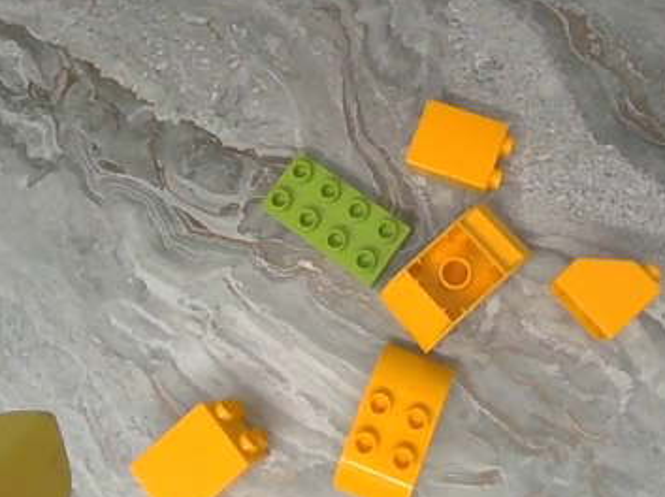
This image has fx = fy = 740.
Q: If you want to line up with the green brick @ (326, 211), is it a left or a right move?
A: left
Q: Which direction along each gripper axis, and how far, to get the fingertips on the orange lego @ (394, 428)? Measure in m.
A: right: 0.001; down: 0.151; forward: 0.152
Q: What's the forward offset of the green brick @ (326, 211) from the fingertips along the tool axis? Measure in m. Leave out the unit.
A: 0.220
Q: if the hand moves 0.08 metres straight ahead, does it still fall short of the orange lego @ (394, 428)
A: Yes.
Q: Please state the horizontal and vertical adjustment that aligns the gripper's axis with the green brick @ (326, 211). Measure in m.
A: left: 0.029; down: 0.090
